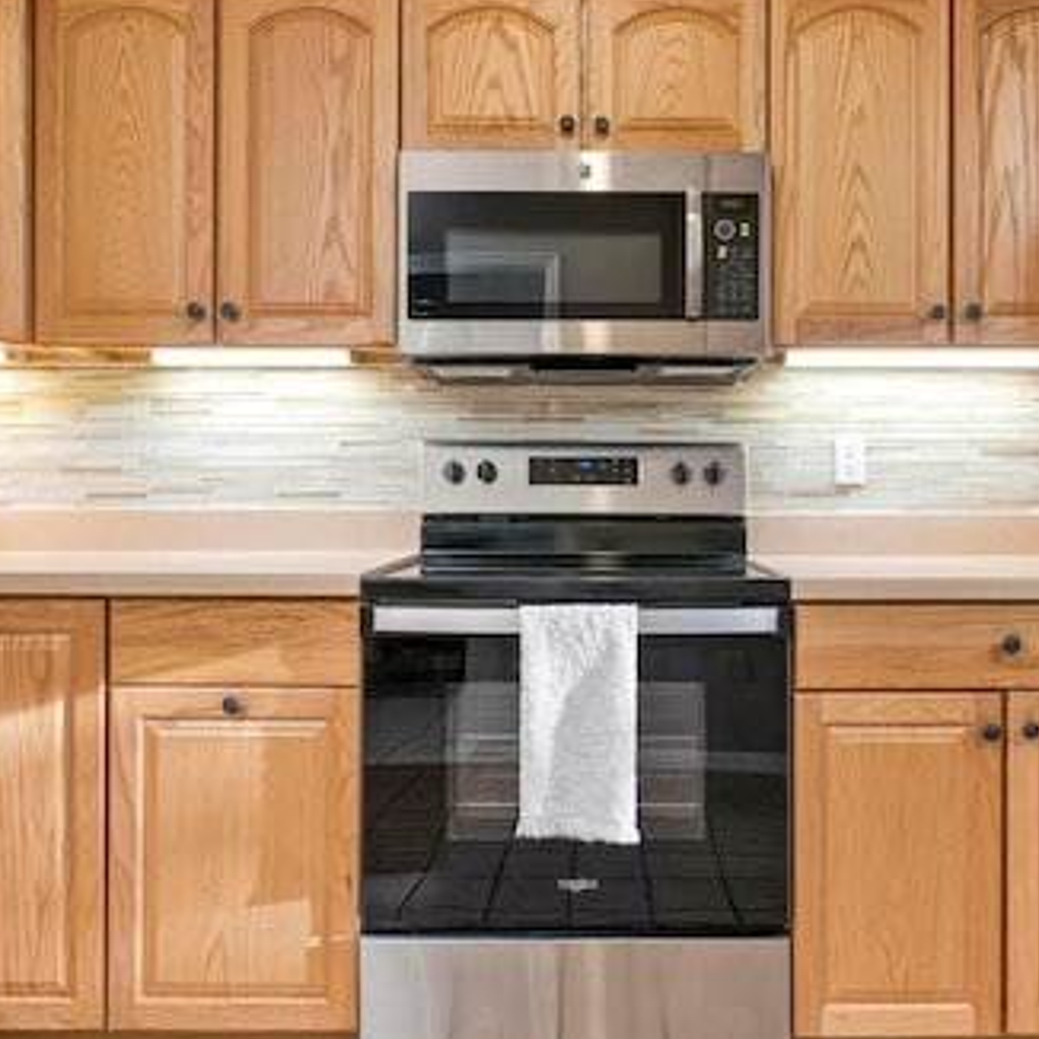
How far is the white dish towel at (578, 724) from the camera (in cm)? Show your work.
Opposite edges: (579, 603), (579, 842)
Physical size ≈ 39.3 cm
Size in pixels = 842 - 603 = 239 px
Focal length ≈ 1260 px
Distance = focal length · physical size / size in pixels = 1260 · 39.3 / 239 = 207.2 cm
